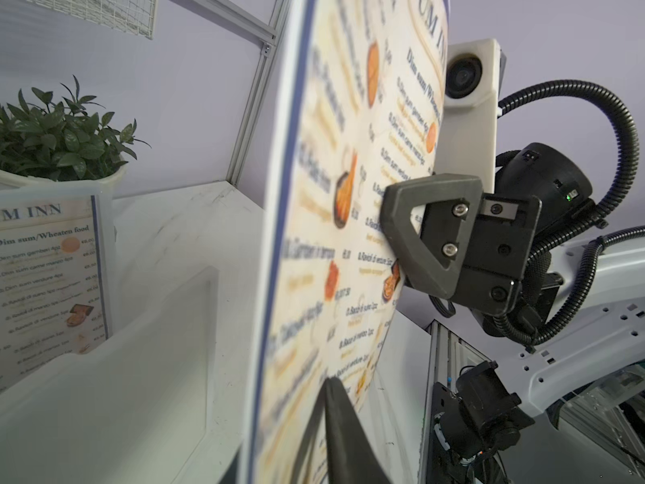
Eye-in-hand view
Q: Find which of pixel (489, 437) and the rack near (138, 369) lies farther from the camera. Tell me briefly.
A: Pixel (489, 437).
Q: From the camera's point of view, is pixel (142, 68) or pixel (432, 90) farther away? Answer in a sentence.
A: It's pixel (142, 68).
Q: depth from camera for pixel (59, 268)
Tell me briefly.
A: Roughly 22.7 cm from the viewpoint.
